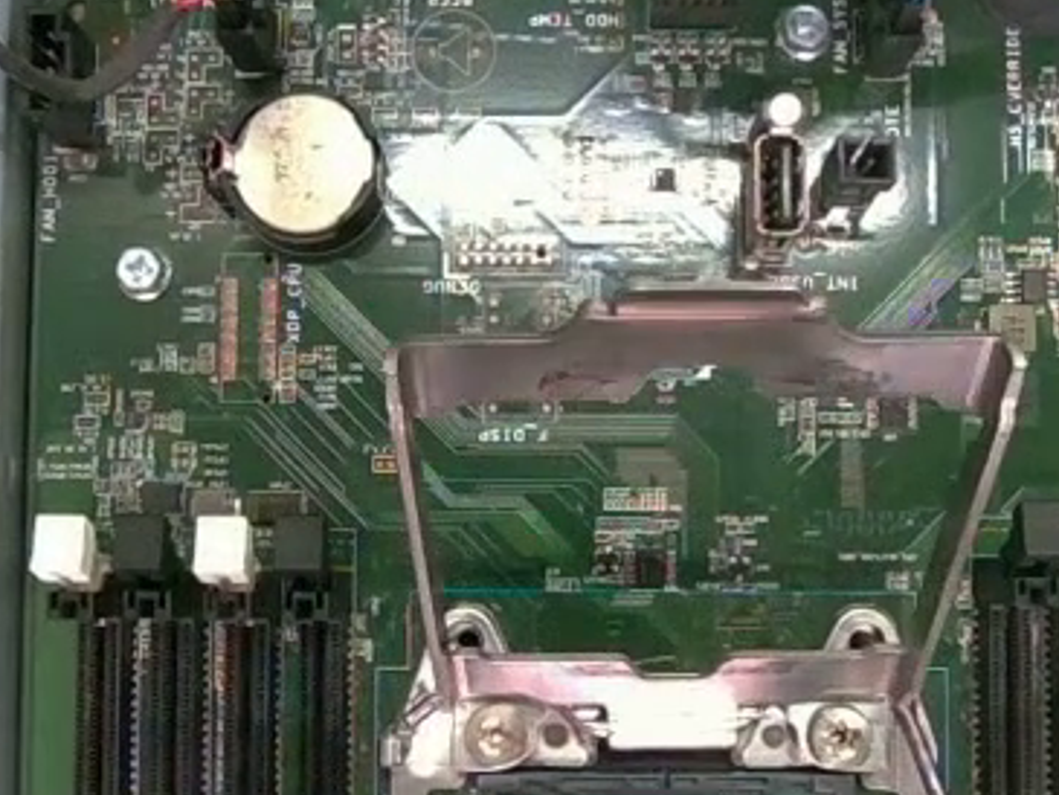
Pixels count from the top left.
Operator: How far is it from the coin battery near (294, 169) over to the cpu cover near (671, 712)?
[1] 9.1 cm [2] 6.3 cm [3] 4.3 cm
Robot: [1]
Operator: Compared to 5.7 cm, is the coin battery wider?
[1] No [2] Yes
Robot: [1]
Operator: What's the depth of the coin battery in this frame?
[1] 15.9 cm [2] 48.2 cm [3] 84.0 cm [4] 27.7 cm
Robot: [1]
